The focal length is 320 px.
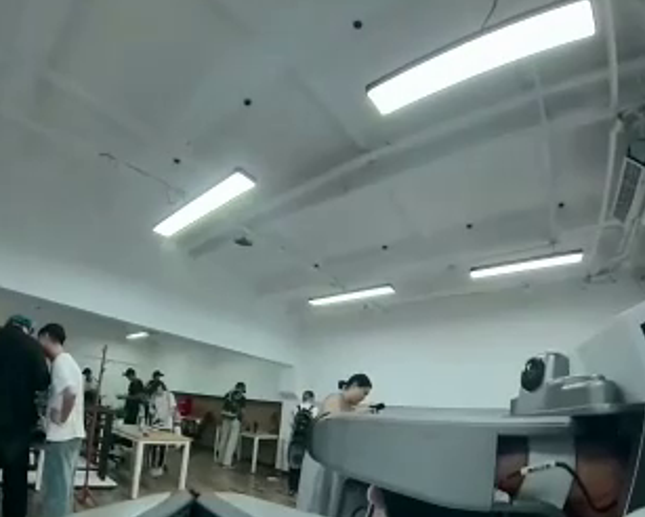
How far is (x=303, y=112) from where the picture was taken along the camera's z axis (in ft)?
8.992

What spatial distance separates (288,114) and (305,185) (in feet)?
2.618

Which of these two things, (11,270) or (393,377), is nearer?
(11,270)

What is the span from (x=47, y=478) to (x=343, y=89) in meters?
3.561

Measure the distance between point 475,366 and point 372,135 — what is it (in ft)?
11.997

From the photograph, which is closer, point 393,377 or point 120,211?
point 120,211

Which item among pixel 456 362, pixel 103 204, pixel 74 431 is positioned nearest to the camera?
pixel 74 431

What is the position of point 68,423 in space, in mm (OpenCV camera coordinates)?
(-1573, 1025, 1377)

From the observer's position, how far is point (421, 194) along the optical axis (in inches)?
140.17

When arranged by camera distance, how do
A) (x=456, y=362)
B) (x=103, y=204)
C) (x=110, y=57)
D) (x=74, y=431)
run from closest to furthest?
(x=74, y=431), (x=110, y=57), (x=103, y=204), (x=456, y=362)

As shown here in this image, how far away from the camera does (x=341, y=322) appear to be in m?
5.878

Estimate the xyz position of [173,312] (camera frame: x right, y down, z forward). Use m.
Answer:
(-1.966, 0.675, 3.896)

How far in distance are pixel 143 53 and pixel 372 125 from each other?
1900 mm

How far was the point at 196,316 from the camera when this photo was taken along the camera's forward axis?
4.212 meters

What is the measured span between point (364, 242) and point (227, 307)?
2.227 meters

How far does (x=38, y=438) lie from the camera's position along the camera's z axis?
1.341 m

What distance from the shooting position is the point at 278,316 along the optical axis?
578.3 centimetres

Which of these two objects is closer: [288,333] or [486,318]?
[486,318]

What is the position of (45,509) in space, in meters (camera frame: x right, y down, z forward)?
(-1.638, 1.564, 1.041)

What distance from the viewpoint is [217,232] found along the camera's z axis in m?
4.002

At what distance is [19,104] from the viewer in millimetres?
1983

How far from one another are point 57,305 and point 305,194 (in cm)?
302.6

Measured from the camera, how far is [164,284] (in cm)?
388.3
